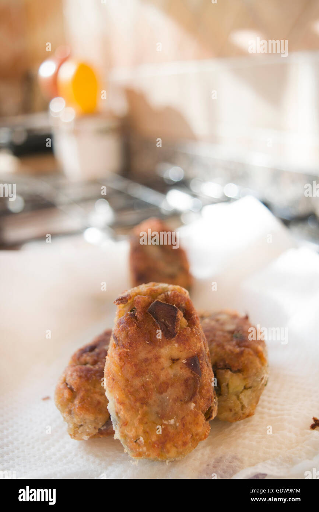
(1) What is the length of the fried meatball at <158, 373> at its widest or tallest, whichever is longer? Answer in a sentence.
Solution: Based on the photo, the length of the fried meatball at <158, 373> is estimated at 7.3 centimetres.
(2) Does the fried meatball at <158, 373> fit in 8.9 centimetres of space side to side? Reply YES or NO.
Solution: YES.
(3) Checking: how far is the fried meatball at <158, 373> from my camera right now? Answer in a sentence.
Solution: The fried meatball at <158, 373> appears at a camera distance of 27.6 centimetres.
